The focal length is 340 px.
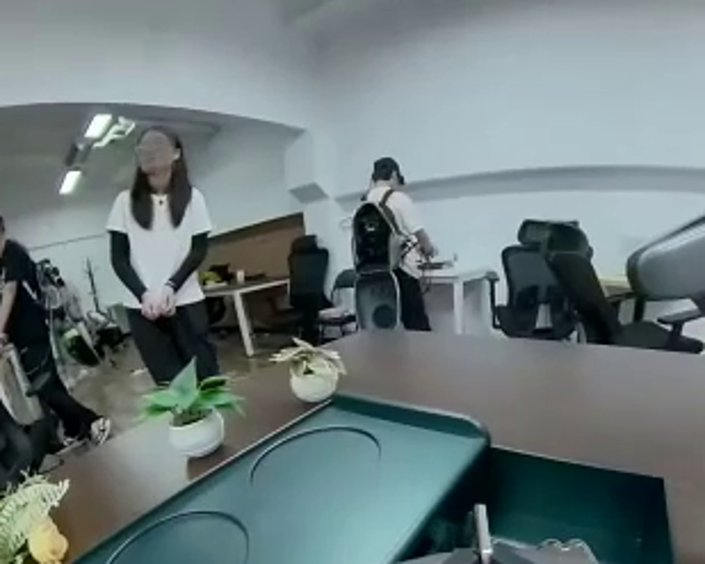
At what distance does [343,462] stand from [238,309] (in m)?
3.719

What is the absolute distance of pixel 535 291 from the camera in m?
1.799

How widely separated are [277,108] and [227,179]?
1.653 m

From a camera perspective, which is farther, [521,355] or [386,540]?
[521,355]

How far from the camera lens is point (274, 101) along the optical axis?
3.014m

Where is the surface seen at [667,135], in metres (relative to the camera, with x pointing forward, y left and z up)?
(1.594, -1.845, 1.087)

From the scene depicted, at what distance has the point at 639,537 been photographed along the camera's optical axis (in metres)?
0.121

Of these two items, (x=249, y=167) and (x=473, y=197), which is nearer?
(x=473, y=197)

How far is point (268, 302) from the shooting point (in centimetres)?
409.5

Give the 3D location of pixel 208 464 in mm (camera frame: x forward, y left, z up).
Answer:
(347, 165, -182)

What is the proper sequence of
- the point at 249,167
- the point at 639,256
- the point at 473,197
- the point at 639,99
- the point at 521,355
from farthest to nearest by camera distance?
the point at 249,167 → the point at 473,197 → the point at 639,99 → the point at 521,355 → the point at 639,256

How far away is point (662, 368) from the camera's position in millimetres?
370

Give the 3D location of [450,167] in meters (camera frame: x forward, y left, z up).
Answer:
(2.602, -0.698, 0.893)

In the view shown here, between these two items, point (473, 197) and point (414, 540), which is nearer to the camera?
point (414, 540)

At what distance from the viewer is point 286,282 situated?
3817 millimetres

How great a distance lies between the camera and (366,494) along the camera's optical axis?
16.2cm

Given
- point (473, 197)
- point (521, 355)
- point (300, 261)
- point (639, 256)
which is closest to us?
point (639, 256)

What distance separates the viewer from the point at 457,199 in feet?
8.748

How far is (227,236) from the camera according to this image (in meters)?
4.710

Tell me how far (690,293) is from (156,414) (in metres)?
0.452

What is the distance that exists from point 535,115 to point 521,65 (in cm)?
39.3

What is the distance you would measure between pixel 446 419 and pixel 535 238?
1692mm

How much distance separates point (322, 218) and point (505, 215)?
1.740 meters
